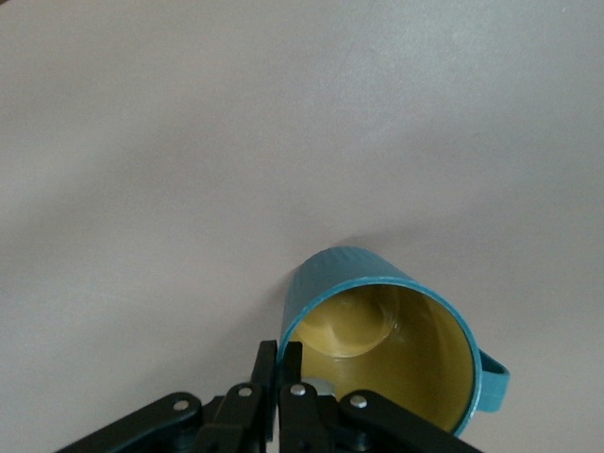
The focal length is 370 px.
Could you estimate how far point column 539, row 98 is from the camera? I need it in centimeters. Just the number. 25.5
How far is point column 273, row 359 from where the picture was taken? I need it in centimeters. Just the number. 14.4
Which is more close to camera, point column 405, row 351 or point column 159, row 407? point column 159, row 407
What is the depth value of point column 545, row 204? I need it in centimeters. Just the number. 26.3
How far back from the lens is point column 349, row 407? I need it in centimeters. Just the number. 10.7
